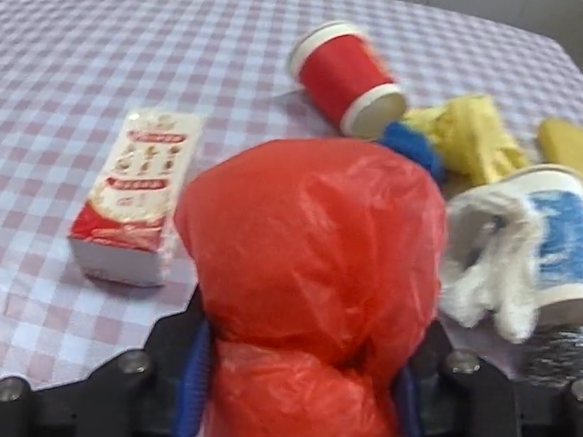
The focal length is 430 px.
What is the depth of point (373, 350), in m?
0.085
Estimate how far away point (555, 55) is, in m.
0.527
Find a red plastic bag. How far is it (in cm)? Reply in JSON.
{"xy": [312, 243], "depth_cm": 8.7}
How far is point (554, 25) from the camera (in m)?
1.593
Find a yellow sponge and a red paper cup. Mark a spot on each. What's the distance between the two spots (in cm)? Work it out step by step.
Yellow sponge: at (567, 144), depth ≈ 31.7 cm
Red paper cup: at (336, 65), depth ≈ 30.3 cm
Gap across the image ≈ 21.3 cm
Depth gap = 31.7 - 30.3 = 1.4 cm
Total distance = √(gap across the image² + depth gap²) = √(21.3² + 1.4²) = 21.3 cm
